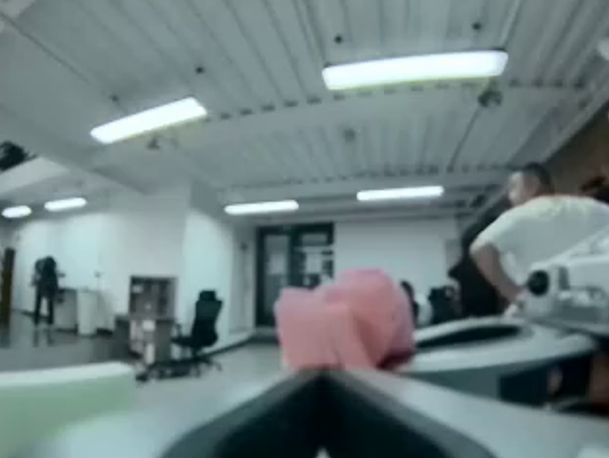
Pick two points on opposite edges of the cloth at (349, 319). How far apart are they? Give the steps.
Physical size: about 6.8 cm
Edges: (276, 319), (412, 319)
Apparent size = 412 - 276 = 136 px
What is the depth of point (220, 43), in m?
1.90
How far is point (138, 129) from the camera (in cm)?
223.5
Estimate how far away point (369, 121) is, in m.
2.93
